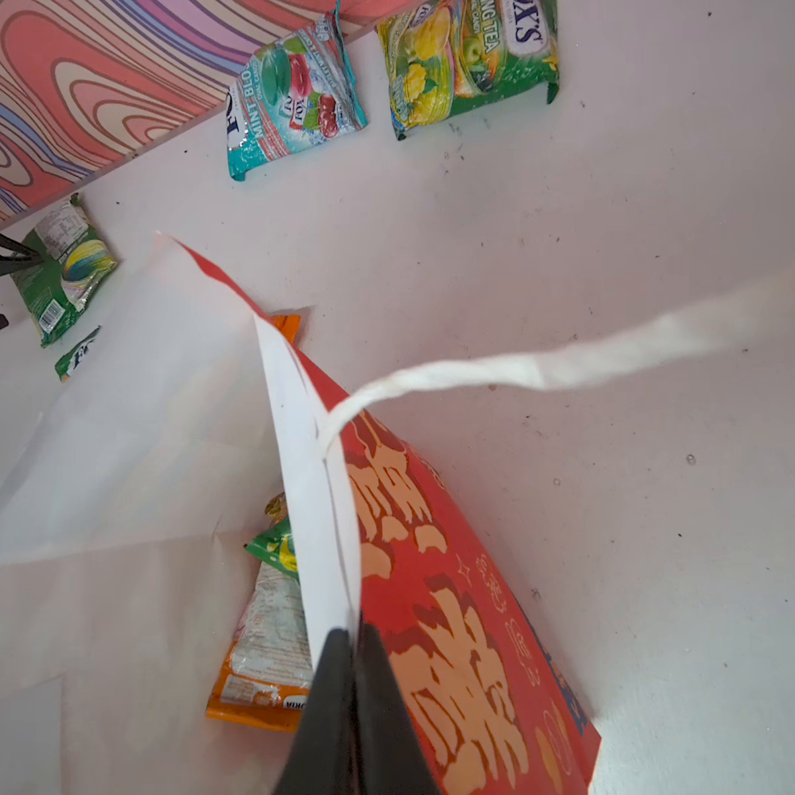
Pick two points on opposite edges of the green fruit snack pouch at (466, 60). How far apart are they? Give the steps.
Real span ≈ 13.6 cm
Opposite edges: (388, 73), (556, 46)
Apparent span = √((556 − 388)² + (73 − 46)²) = 170 px
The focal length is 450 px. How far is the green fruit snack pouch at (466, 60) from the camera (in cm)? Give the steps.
Distance from the camera = focal length × real span / apparent span = 450 × 13.6 / 170 = 36.0 cm
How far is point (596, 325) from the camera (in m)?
0.316
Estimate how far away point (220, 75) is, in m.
0.533
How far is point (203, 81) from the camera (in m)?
0.538
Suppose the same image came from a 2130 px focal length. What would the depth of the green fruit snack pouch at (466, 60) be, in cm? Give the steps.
Distance from the camera = focal length × real span / apparent span = 2130 × 13.6 / 170 = 170.4 cm
